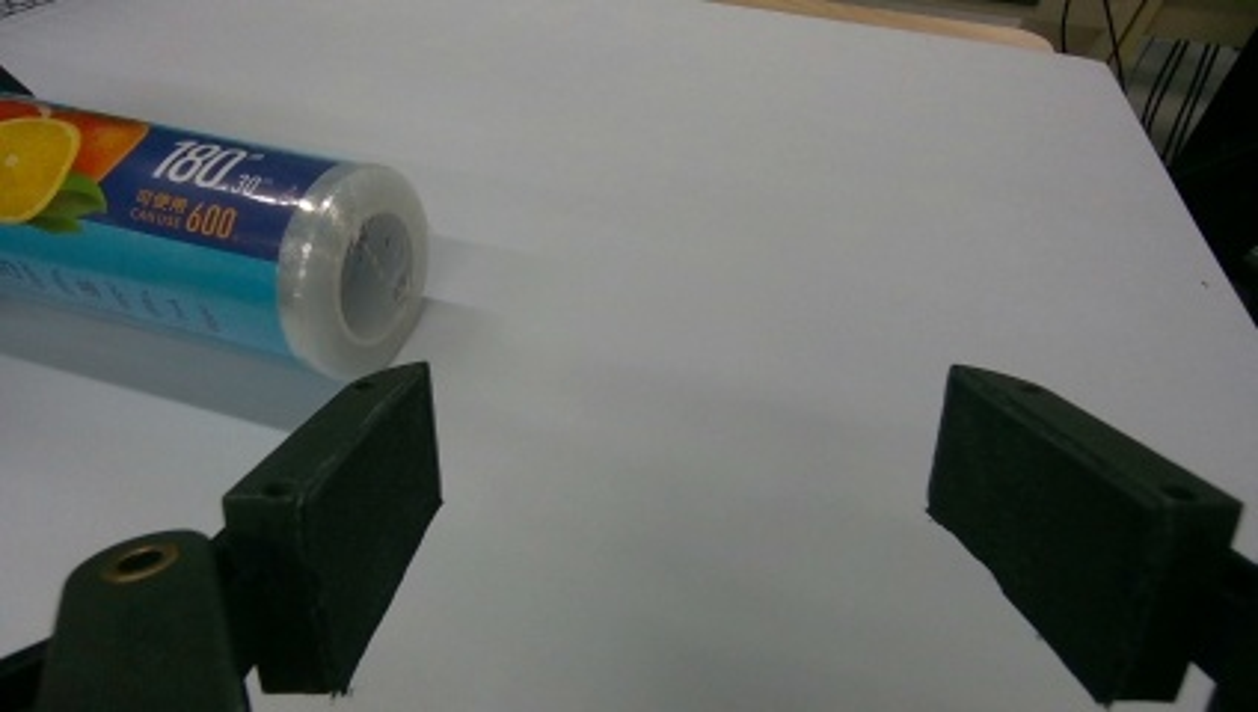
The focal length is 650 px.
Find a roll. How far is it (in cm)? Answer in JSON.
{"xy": [241, 244], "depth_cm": 14.7}
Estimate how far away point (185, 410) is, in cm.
17.5
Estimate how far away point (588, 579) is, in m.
0.147
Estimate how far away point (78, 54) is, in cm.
31.8
